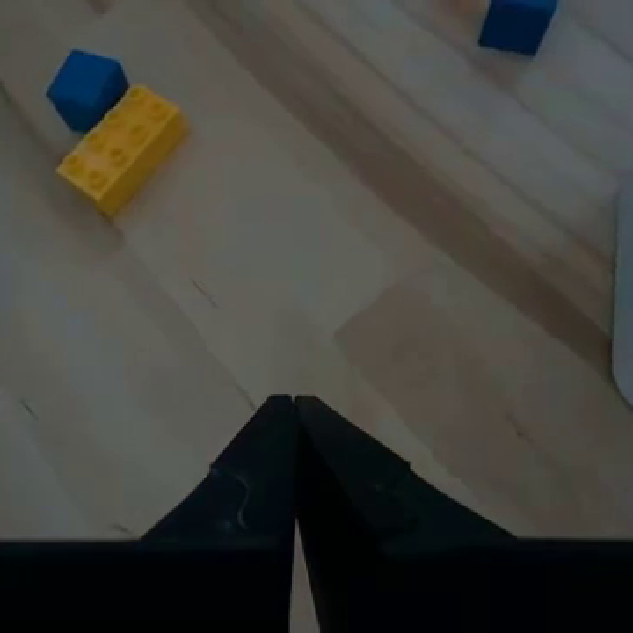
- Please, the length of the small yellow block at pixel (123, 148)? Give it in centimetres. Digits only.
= 6.3
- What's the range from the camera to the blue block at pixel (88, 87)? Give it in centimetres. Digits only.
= 29.0
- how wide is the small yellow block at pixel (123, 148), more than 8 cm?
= no
